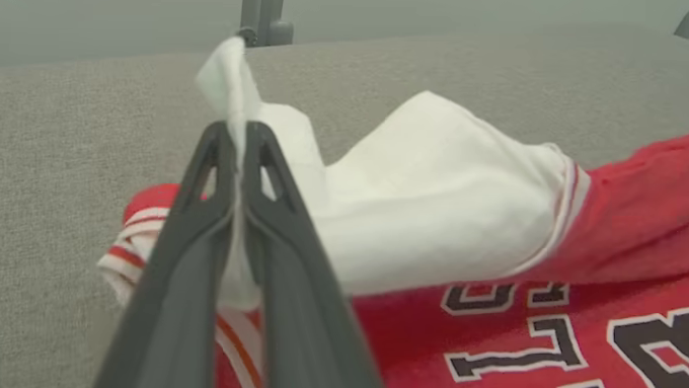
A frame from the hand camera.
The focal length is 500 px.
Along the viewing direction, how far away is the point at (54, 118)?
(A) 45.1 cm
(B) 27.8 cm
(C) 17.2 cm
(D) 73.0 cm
(B) 27.8 cm
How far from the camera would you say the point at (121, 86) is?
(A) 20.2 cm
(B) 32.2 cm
(B) 32.2 cm
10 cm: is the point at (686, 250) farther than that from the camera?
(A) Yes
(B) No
(A) Yes
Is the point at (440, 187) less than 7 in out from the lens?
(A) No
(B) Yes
(B) Yes
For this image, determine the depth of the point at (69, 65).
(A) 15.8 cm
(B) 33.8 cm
(B) 33.8 cm
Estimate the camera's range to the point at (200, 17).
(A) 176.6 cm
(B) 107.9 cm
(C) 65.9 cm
(C) 65.9 cm
